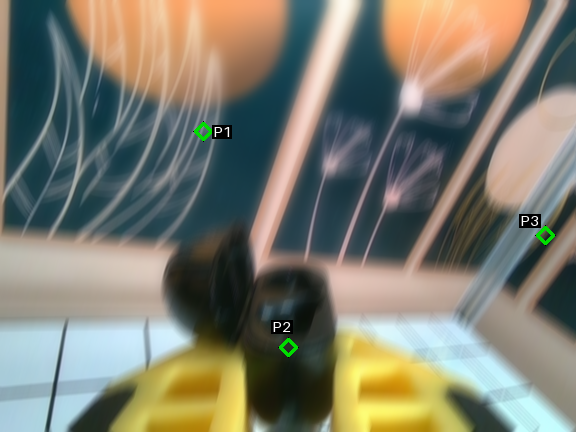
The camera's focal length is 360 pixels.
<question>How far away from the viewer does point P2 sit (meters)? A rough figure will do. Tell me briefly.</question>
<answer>Its depth is about 0.07 m.</answer>
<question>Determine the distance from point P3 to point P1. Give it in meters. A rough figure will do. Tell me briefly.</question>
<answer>roughly 0.75 m</answer>
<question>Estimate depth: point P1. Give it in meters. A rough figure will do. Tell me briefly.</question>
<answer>Maybe 0.45 m.</answer>
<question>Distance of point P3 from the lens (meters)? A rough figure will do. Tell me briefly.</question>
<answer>It's 0.77 m away.</answer>
